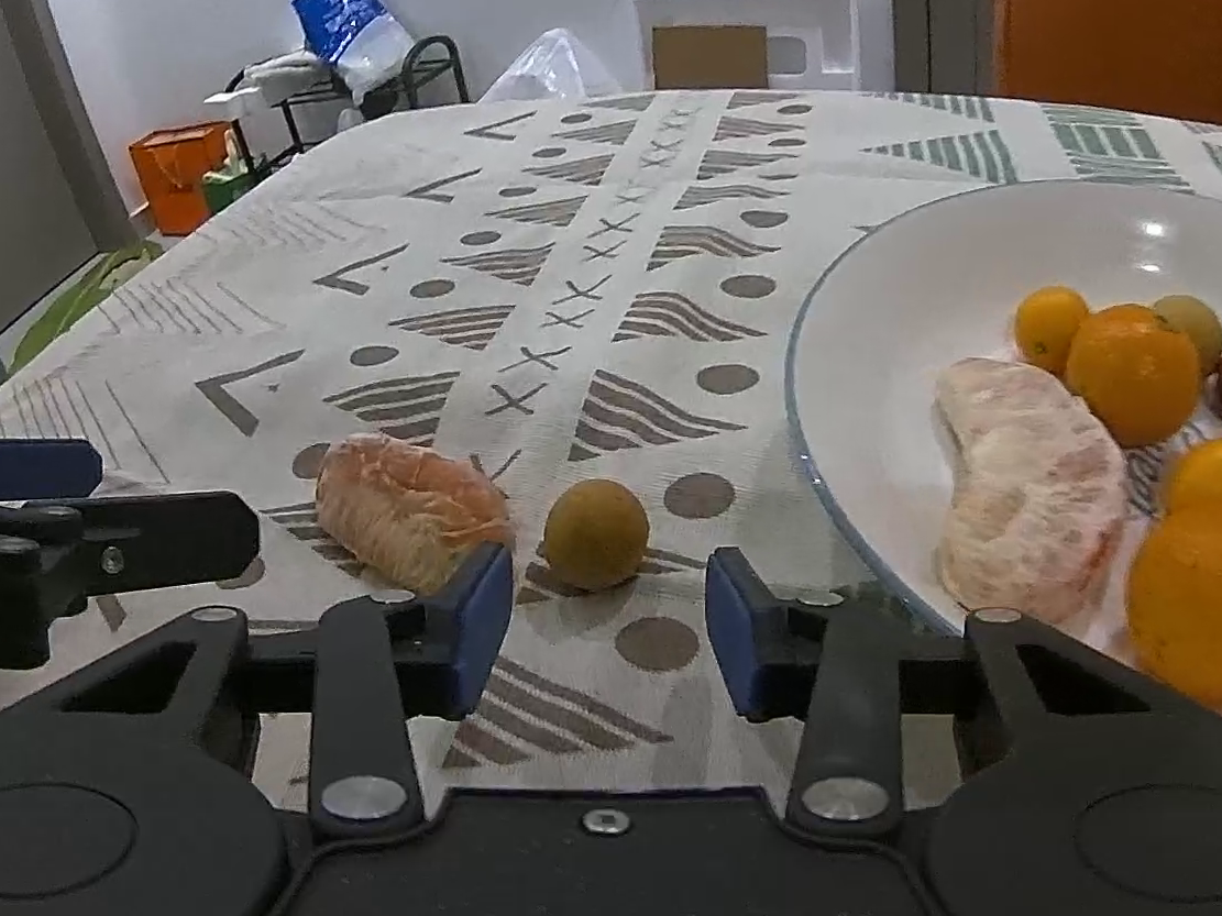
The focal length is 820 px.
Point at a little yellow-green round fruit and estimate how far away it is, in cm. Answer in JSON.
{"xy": [597, 530], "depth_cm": 19.0}
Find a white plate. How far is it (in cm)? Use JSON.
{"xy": [927, 291], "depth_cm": 23.1}
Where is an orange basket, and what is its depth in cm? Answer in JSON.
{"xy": [171, 163], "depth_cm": 220.6}
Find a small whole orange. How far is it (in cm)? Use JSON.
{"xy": [1130, 366], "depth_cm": 17.8}
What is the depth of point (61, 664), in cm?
19.3
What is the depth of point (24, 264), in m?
2.176
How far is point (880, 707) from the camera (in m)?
0.070
